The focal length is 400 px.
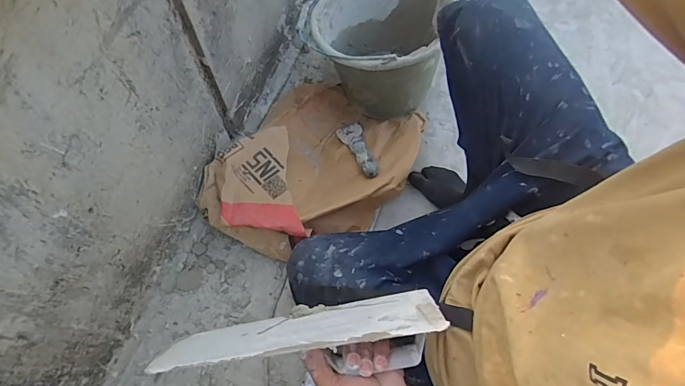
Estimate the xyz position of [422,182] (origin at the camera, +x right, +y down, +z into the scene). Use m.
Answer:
(0.172, -0.023, 0.862)

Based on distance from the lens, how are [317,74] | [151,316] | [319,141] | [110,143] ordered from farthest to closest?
1. [317,74]
2. [319,141]
3. [151,316]
4. [110,143]

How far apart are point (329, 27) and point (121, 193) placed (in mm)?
542

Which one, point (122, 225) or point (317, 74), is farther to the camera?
point (317, 74)

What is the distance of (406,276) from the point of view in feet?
1.828

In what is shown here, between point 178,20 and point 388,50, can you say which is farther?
point 388,50

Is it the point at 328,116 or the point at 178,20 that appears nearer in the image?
the point at 178,20

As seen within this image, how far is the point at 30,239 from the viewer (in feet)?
1.517

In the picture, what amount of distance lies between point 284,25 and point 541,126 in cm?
65.9

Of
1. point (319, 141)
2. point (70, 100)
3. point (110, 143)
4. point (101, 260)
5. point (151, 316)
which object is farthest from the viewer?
point (319, 141)

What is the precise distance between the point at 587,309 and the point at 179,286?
27.40 inches

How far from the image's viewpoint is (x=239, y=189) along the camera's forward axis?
2.489ft

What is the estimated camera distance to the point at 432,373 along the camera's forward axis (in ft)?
1.629

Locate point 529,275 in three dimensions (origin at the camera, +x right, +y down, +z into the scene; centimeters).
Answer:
(18.1, 8.0, 38.8)

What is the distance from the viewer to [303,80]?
100.5 centimetres

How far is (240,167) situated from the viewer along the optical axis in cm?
78.0

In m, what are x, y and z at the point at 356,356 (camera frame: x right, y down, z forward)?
(0.014, 0.167, 0.409)

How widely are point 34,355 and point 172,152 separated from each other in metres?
0.340

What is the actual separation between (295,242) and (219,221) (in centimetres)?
14.7

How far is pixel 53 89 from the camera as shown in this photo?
432 millimetres

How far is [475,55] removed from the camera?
525 millimetres

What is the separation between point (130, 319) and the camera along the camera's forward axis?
708 millimetres

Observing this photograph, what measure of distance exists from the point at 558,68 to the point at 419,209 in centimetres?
42.1
